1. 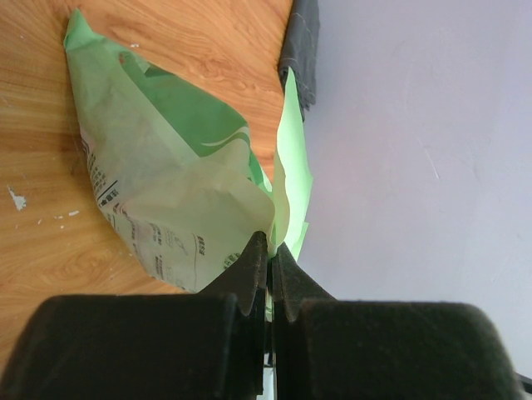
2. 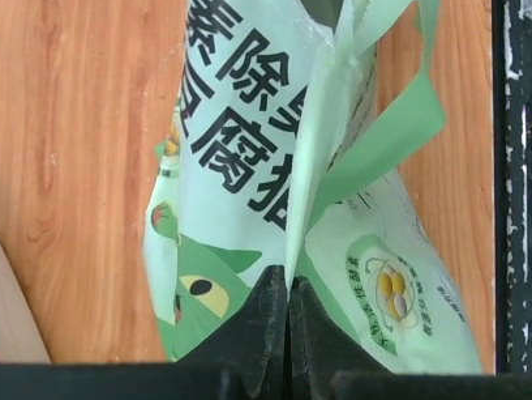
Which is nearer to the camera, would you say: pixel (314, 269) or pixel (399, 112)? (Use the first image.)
Pixel (399, 112).
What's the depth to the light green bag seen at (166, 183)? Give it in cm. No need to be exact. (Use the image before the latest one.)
Roughly 19 centimeters.
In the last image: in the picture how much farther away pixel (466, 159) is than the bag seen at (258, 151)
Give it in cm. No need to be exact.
Roughly 11 centimeters.
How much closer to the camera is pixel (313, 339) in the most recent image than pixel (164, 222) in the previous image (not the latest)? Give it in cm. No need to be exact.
9 centimeters.
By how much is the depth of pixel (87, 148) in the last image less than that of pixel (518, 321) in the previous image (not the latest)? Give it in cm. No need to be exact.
27 centimeters.
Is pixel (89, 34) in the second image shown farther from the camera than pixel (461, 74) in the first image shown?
No.
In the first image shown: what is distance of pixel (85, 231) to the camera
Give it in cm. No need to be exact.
Roughly 26 centimeters.
